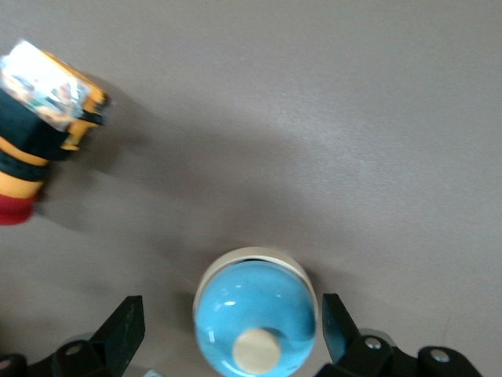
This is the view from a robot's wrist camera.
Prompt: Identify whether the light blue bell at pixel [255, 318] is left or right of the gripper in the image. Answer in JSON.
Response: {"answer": "right"}

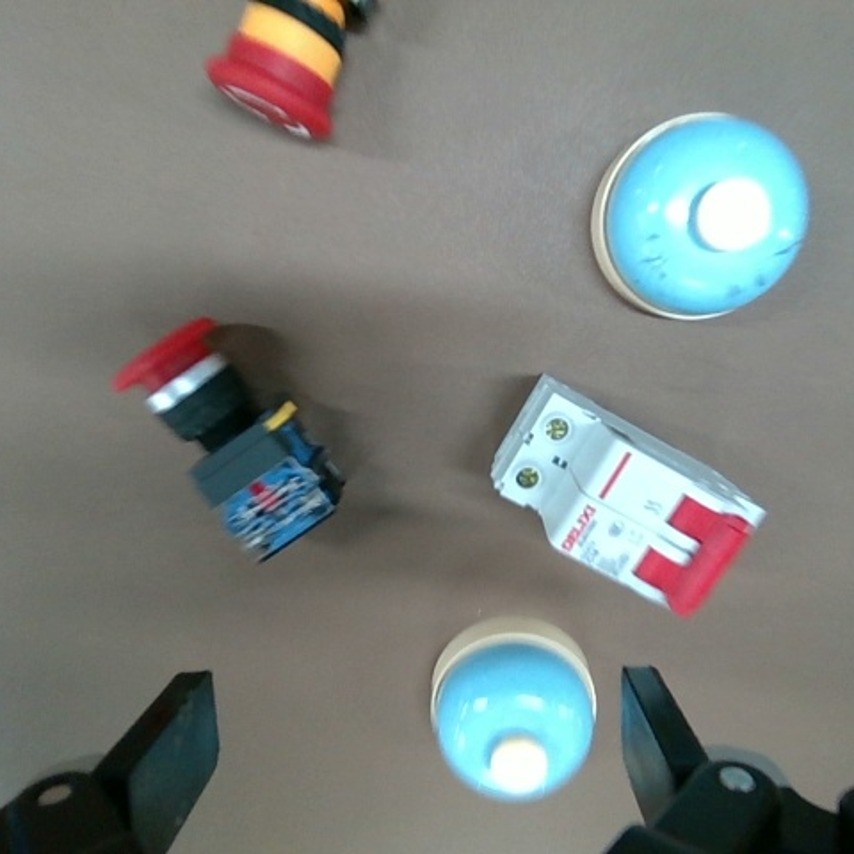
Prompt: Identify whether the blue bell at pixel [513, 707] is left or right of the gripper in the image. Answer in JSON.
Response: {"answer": "right"}

